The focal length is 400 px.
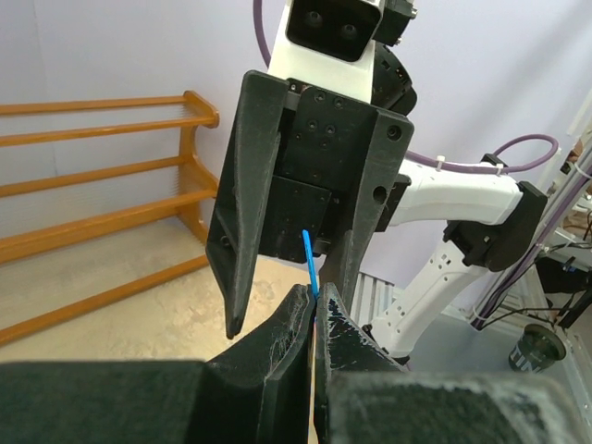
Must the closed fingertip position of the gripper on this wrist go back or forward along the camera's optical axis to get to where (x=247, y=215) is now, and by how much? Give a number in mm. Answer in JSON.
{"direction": "forward", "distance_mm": 34}

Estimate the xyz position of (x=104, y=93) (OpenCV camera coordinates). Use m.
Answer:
(-0.384, -0.260, 0.847)

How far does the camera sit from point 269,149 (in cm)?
19.3

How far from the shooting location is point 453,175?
404 mm

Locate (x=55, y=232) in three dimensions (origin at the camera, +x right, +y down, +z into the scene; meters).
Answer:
(-0.358, 0.016, 0.630)

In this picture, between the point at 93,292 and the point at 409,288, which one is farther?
the point at 93,292

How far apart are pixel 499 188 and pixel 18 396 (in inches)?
18.26

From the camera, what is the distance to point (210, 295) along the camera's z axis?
801 millimetres

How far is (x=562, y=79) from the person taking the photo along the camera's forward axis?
2.128 ft

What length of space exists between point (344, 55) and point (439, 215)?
0.24m

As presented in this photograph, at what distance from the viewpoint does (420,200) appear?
1.238ft

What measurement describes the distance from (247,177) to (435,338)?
77.0 centimetres

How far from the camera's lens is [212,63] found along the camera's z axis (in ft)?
2.51

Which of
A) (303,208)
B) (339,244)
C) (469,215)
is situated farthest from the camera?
(469,215)

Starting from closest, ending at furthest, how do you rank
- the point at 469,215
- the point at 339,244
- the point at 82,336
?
the point at 339,244
the point at 469,215
the point at 82,336

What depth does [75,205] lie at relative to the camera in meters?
0.76

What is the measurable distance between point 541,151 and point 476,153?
0.12m

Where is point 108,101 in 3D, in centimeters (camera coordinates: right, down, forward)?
(-31.4, -20.4, 70.5)

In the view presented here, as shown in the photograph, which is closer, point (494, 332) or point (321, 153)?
point (321, 153)

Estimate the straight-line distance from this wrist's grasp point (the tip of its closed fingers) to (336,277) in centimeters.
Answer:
4.1

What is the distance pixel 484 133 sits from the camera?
0.72 m

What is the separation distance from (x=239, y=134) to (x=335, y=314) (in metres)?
0.11

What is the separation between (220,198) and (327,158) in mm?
63

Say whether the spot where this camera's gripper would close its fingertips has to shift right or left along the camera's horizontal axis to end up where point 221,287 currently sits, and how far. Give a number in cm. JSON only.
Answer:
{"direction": "left", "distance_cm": 4.4}

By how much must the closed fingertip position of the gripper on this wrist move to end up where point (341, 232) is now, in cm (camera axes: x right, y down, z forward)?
(1.6, -2.1, 5.7)

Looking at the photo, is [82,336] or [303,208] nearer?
[303,208]

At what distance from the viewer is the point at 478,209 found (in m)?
0.42
